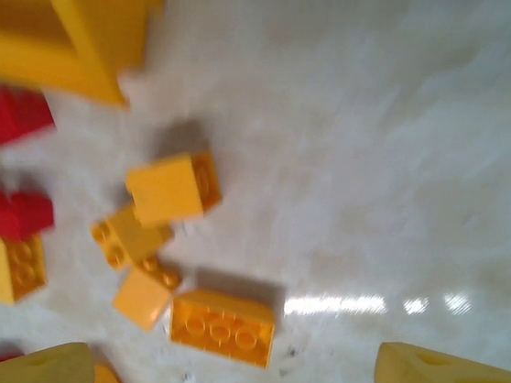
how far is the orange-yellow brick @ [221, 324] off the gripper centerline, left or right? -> 0.7 cm left
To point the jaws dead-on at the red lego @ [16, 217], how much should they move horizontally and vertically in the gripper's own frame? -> 13.5 cm left, then 2.1 cm down
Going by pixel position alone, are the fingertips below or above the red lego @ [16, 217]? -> Below
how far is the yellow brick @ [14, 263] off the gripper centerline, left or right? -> 14.8 cm left
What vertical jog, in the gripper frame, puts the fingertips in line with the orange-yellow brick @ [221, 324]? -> 7.7 cm down
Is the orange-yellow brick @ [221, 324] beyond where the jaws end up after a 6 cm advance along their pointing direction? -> Yep
